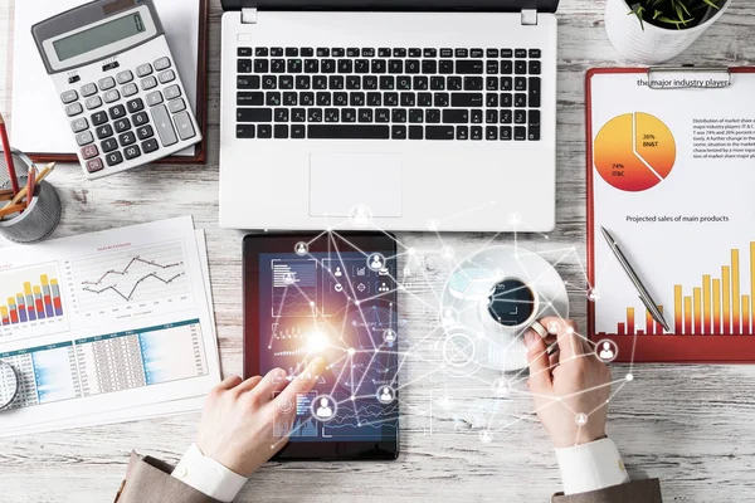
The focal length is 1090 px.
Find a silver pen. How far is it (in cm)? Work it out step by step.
Pixel: (636, 281)
Edge pixels: (602, 226), (668, 331)
Size in pixels = √((668 − 602)² + (331 − 226)²) = 124 px
Physical size ≈ 13.7 cm
Depth = focal length × physical size / size in pixels = 1090 × 13.7 / 124 = 120.4 cm
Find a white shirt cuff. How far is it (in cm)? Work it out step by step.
Pixel: (592, 467)
Edge pixels: (561, 470), (623, 463)
Size in pixels = √((623 − 561)² + (470 − 463)²) = 62 px
Physical size ≈ 6.6 cm
Depth = focal length × physical size / size in pixels = 1090 × 6.6 / 62 = 116.0 cm
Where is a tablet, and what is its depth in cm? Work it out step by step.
Pixel: (334, 328)
Edge pixels: (303, 235), (354, 457)
Size in pixels = √((354 − 303)² + (457 − 235)²) = 228 px
Physical size ≈ 25.3 cm
Depth = focal length × physical size / size in pixels = 1090 × 25.3 / 228 = 121.0 cm
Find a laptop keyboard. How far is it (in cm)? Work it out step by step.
Pixel: (388, 94)
Edge pixels: (237, 92), (539, 94)
Size in pixels = √((539 − 237)² + (94 − 92)²) = 302 px
Physical size ≈ 33.3 cm
Depth = focal length × physical size / size in pixels = 1090 × 33.3 / 302 = 120.2 cm
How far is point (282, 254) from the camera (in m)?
1.22
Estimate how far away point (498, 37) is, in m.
1.20
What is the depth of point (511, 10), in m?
1.20
